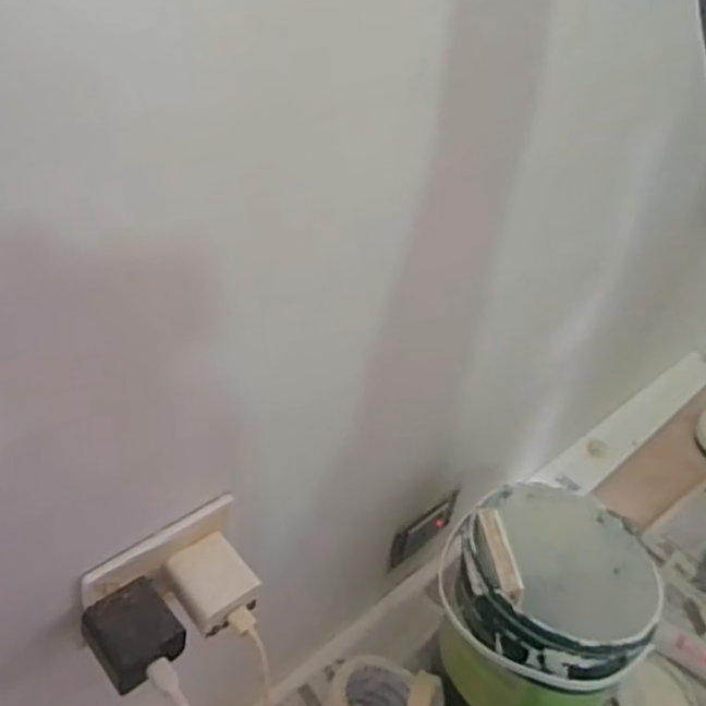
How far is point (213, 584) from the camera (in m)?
0.47
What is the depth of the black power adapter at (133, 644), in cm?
44.6
